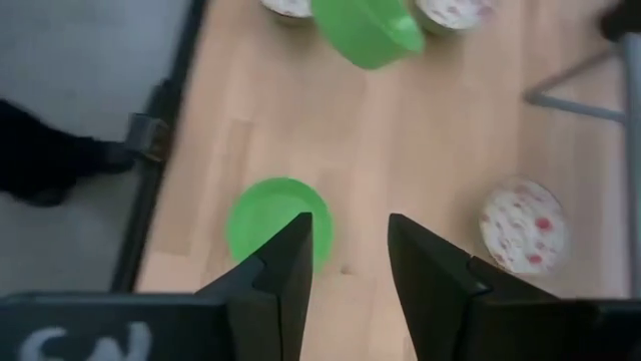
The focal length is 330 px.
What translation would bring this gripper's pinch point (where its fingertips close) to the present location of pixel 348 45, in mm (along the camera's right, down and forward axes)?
(13, -134, 165)

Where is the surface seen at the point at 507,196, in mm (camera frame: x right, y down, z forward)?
(253, 20, 436)

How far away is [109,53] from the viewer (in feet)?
3.618

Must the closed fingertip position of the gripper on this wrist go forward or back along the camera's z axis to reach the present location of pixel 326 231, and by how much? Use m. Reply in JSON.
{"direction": "forward", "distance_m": 0.279}

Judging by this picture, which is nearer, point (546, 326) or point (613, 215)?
point (546, 326)

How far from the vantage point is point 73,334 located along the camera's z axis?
33mm

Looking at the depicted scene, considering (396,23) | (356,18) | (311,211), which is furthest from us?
(311,211)

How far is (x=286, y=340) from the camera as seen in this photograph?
0.222ft

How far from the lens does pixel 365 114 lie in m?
0.454

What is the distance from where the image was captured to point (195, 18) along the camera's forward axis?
0.442 metres

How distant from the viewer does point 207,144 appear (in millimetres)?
420

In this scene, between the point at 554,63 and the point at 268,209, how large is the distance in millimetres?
503

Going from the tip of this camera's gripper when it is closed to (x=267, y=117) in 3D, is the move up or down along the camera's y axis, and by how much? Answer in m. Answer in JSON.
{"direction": "up", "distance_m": 0.104}

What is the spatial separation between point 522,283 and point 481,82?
1.644ft

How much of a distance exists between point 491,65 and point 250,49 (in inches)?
14.33

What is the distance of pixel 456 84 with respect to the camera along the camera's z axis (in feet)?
1.582

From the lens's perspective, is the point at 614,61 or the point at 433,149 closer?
the point at 433,149

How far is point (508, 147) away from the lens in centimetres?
47.7

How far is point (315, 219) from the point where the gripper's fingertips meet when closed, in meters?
0.301

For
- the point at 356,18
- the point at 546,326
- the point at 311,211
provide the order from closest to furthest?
the point at 546,326 < the point at 356,18 < the point at 311,211

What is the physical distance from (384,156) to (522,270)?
0.225 m

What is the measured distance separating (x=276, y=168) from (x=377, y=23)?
8.93 inches

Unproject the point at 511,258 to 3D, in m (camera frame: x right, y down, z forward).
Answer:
(0.252, 0.102, 0.424)

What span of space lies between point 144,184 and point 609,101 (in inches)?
27.62

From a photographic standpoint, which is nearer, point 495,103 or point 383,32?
point 383,32

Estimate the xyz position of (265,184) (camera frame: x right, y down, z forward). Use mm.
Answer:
(-64, 3, 382)

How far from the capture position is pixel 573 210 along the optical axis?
473mm
